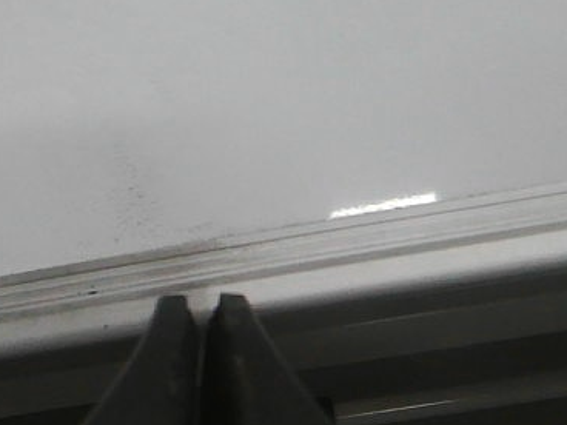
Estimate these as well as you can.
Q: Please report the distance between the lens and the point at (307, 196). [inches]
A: Looks like 7.2 inches.
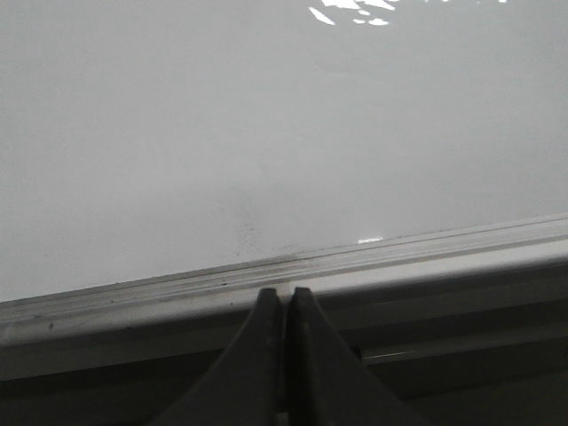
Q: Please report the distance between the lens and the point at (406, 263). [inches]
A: Looks like 6.9 inches.
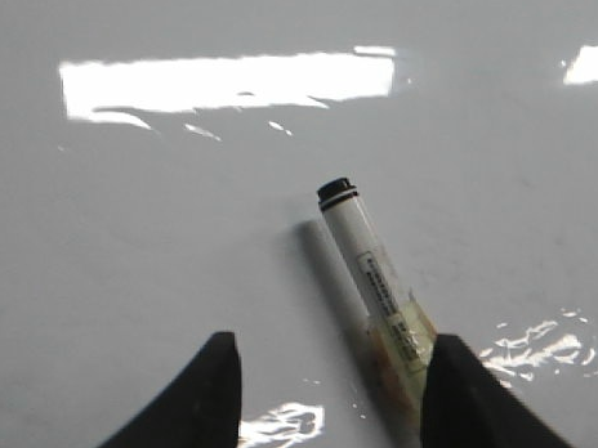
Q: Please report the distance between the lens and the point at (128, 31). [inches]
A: Looks like 9.4 inches.
